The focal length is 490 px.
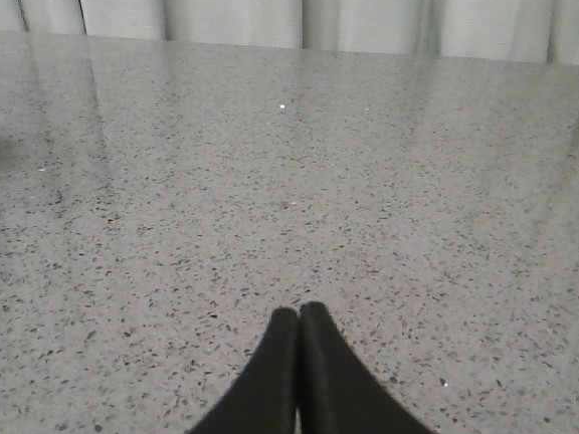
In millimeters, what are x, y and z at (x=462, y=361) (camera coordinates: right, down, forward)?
(66, 55, 188)

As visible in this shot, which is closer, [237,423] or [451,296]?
[237,423]

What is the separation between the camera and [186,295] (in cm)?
21.4

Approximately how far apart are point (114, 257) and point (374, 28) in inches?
17.76

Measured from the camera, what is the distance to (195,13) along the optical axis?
57.2cm

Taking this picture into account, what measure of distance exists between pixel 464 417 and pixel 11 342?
0.547 ft

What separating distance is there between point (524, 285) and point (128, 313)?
0.576 ft

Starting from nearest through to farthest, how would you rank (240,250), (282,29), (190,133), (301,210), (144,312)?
1. (144,312)
2. (240,250)
3. (301,210)
4. (190,133)
5. (282,29)

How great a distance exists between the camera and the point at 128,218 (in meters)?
0.264

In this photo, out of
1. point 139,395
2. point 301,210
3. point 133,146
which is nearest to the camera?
point 139,395

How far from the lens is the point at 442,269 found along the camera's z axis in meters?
0.235

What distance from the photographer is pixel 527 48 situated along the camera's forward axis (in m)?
0.569

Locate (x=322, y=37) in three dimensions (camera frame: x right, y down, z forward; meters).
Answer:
(0.039, -0.214, 0.584)

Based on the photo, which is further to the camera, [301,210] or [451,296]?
[301,210]

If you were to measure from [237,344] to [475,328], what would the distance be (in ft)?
0.319

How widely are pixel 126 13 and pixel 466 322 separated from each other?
53.1cm

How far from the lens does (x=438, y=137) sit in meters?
0.375

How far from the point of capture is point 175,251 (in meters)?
0.240

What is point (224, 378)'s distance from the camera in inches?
7.01

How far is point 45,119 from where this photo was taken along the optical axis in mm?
377

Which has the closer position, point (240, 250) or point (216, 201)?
point (240, 250)

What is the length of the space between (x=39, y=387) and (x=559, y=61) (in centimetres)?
63.2

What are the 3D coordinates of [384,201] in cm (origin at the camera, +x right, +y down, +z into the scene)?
(5.6, -0.9, 28.8)
